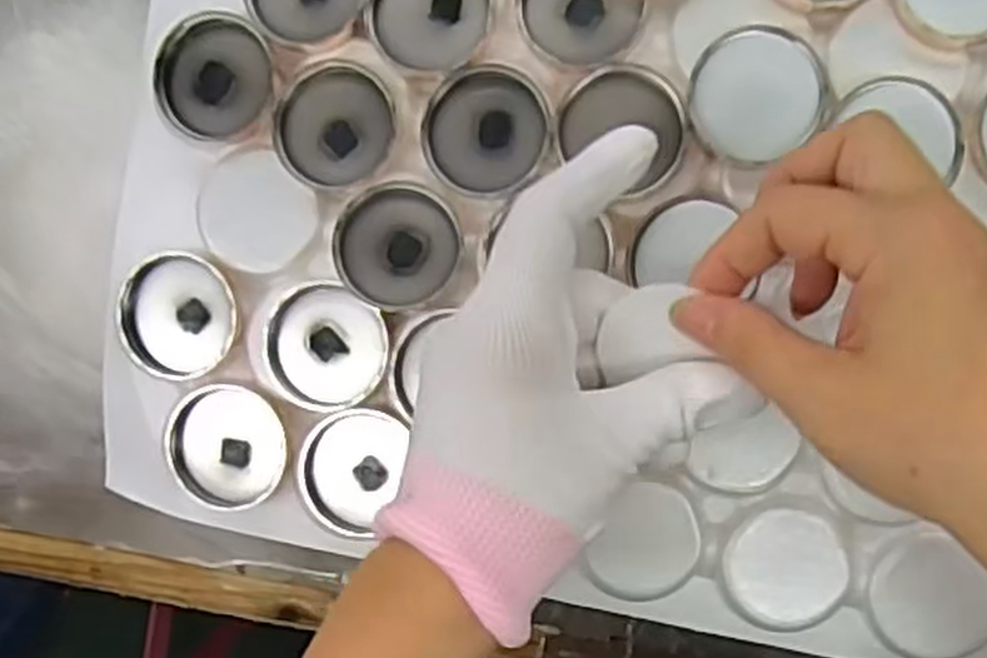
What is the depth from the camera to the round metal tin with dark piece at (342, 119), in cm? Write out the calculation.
Edges: (335, 65), (335, 188)
Real size parallel to the image plane ≈ 4.7 cm
Apparent size = 188 − 65 = 123 px
Focal length ≈ 960 px
Depth = focal length × real size ÷ apparent size = 960 × 4.7 ÷ 123 = 36.7 cm
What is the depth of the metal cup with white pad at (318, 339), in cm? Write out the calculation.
Edges: (326, 284), (326, 410)
Real size parallel to the image plane ≈ 4.9 cm
Apparent size = 410 − 284 = 126 px
Depth = focal length × real size ÷ apparent size = 960 × 4.9 ÷ 126 = 37.3 cm
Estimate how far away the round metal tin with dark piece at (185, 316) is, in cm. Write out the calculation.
Edges: (177, 252), (177, 379)
Real size parallel to the image plane ≈ 5.0 cm
Apparent size = 379 − 252 = 127 px
Depth = focal length × real size ÷ apparent size = 960 × 5.0 ÷ 127 = 37.8 cm
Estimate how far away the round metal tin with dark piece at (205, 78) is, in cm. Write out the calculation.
Edges: (212, 15), (212, 141)
Real size parallel to the image plane ≈ 4.9 cm
Apparent size = 141 − 15 = 126 px
Depth = focal length × real size ÷ apparent size = 960 × 4.9 ÷ 126 = 37.3 cm
